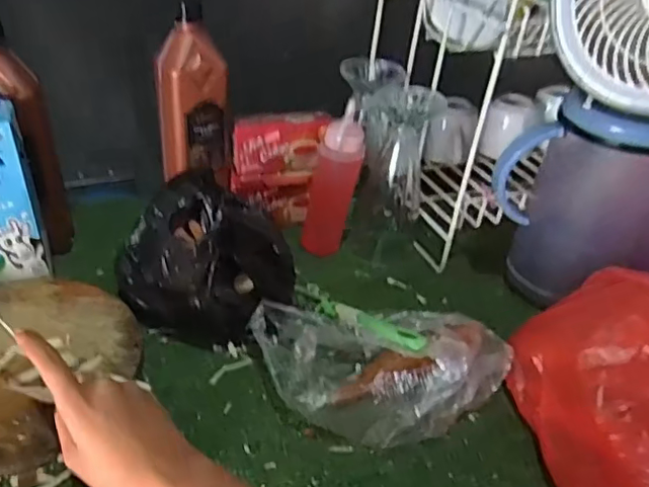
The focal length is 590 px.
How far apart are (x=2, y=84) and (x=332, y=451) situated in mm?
479

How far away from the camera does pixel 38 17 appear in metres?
1.53

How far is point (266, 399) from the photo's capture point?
0.53 m

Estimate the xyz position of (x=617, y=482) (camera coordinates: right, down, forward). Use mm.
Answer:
(203, 170, 433)

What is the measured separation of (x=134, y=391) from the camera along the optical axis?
1.358ft

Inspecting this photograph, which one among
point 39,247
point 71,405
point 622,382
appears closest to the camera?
point 71,405

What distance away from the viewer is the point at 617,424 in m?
0.45

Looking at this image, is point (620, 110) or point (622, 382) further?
point (620, 110)

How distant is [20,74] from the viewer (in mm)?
586

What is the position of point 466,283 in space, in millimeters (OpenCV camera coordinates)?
(160, 50, 714)

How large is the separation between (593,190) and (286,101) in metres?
1.50

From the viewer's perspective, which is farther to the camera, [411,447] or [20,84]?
[20,84]

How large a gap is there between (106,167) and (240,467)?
1.42m

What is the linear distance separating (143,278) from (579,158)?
46.0 cm

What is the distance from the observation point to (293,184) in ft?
2.51

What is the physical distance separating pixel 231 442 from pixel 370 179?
382mm

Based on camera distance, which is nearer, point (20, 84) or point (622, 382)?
point (622, 382)

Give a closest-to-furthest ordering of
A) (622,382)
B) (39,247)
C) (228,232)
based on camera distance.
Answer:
1. (622,382)
2. (228,232)
3. (39,247)

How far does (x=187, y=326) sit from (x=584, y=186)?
16.94 inches

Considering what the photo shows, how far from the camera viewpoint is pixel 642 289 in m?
0.53

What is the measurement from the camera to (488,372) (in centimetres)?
57.9

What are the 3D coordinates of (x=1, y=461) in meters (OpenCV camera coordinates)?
(-0.265, 0.178, 0.437)

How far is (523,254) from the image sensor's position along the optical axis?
707 millimetres
